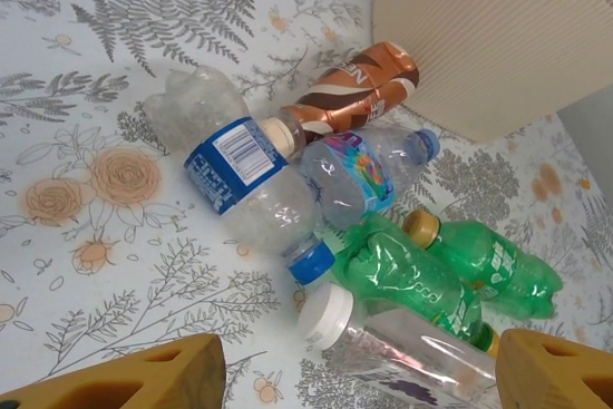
1. How far does the white cap at pixel (326, 313) lie from the point of view of this shot in meters? Reply in plain English.
I'd estimate 0.262 m.
2. Give the lateral move that would center the gripper on the white cap at pixel (326, 313). Give it in meters. Reply in plain English.
0.019 m left.
